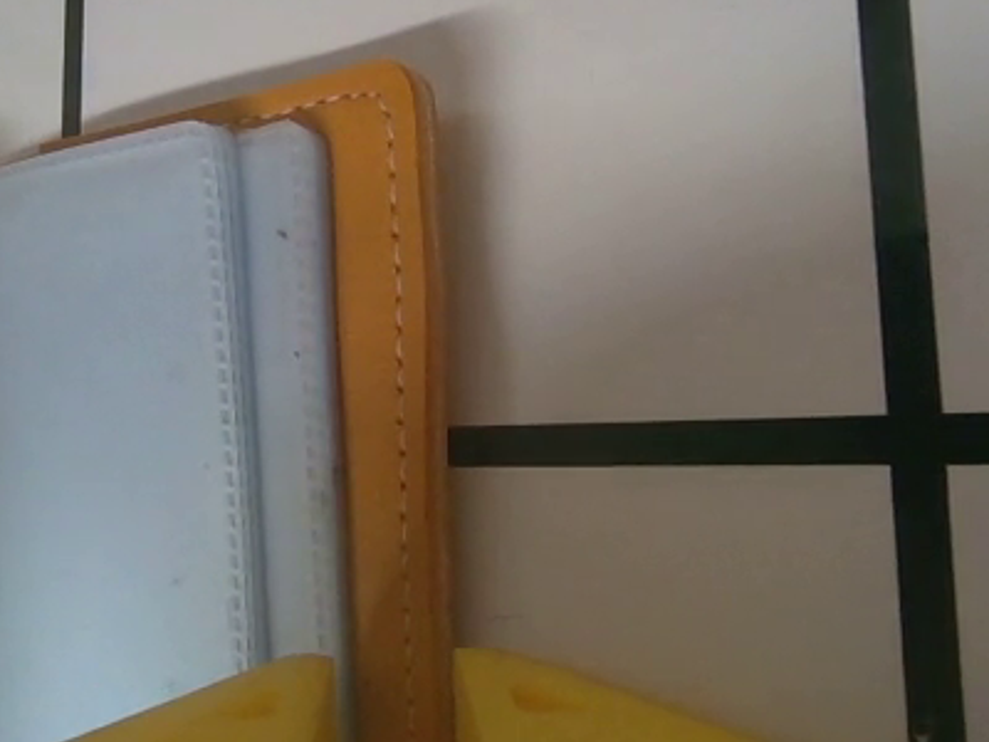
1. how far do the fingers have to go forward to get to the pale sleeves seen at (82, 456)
roughly 1.0 in
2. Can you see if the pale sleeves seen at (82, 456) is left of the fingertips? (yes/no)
yes
